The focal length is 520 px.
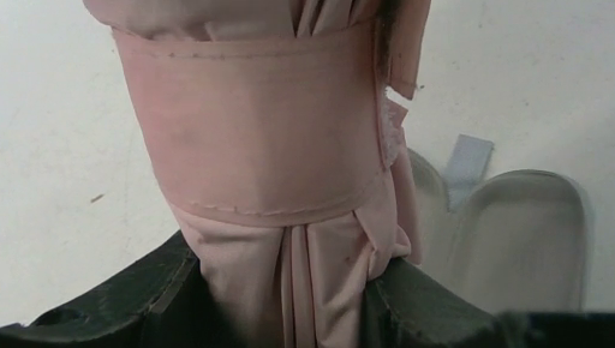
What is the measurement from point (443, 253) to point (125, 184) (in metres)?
0.25

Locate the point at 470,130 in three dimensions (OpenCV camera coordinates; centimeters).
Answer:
(10.6, -2.9, 33.8)

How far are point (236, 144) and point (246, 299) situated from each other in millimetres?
32

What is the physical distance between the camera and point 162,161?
0.09 m

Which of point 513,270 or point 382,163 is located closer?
point 382,163

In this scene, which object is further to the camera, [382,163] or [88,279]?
[88,279]

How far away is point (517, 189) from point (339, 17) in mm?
265

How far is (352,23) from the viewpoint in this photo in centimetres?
8.5

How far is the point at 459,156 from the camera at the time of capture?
334mm

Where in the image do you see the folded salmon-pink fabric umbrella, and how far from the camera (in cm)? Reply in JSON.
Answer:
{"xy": [260, 137], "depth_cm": 8.6}

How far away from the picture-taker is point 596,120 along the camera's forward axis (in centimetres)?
31.4

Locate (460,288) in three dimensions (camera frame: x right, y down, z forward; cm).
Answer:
(8.9, 6.7, 30.5)

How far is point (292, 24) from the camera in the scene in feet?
0.26

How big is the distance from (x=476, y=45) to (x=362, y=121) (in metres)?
0.30

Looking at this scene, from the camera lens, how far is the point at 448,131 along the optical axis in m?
0.34

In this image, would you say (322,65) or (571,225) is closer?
(322,65)

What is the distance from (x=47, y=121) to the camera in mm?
472

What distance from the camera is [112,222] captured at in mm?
406
